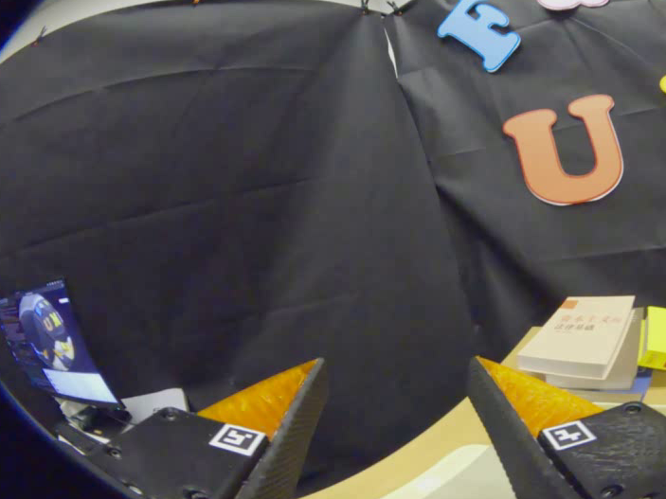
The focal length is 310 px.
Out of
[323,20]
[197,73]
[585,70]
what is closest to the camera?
[585,70]

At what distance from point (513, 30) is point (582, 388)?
1.083 metres

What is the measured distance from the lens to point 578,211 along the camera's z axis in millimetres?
595

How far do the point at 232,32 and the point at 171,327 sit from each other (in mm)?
990

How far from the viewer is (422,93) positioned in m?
0.872

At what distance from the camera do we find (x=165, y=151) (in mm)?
671

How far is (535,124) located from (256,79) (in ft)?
2.670

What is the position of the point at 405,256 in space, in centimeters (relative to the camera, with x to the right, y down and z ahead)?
(20.7, 2.3, 87.0)

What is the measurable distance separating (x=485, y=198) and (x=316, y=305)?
0.606 metres

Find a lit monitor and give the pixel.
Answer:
[45, 344]

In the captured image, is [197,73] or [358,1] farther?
[358,1]

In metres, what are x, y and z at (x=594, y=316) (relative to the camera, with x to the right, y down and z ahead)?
(0.498, 0.172, 0.423)

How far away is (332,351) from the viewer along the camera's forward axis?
820mm

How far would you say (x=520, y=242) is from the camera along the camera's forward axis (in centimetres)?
75.2

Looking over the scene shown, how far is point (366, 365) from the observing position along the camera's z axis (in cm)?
83.9

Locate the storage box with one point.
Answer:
[442,496]

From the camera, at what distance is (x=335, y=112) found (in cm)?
82.6

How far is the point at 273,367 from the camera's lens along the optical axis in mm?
790

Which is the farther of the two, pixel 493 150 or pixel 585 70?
pixel 493 150

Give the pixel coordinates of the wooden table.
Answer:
[395, 472]
